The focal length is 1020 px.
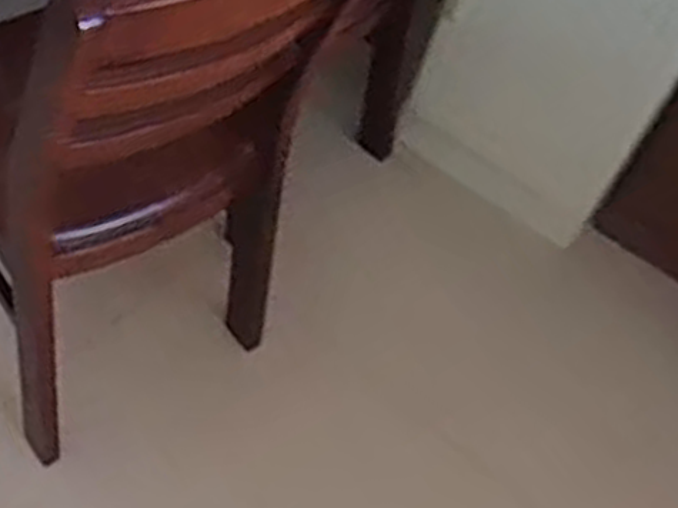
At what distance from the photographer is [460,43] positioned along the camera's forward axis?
1836 millimetres

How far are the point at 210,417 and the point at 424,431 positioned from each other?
0.350m

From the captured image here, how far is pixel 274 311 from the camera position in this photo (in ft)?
5.684

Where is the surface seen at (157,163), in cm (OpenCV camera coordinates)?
(-23.8, -11.8, 133.1)

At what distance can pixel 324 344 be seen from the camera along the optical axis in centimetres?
176.5

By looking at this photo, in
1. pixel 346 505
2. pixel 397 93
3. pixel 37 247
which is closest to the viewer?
pixel 37 247

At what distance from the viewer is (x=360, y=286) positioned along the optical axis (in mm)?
2141

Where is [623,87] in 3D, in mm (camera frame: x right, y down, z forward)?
(435, -272, 1746)

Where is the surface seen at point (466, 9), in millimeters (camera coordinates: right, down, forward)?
(209, -420, 1792)

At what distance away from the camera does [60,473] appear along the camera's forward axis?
5.142ft

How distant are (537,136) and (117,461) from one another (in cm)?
91.1

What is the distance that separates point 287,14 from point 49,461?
78.4cm

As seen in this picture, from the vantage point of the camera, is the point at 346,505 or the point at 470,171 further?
the point at 470,171

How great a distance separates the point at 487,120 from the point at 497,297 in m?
0.368

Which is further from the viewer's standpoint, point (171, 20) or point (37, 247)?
point (37, 247)

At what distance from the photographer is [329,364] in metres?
1.765

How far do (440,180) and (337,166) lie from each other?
7.70 inches

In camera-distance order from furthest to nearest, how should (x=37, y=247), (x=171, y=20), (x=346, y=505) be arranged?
1. (x=346, y=505)
2. (x=37, y=247)
3. (x=171, y=20)

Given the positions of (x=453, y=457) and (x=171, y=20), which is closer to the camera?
(x=171, y=20)

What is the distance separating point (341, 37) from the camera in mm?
1892

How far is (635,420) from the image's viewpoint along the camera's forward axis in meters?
2.080

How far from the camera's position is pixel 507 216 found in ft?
6.624

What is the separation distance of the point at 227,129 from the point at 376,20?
57.1 centimetres
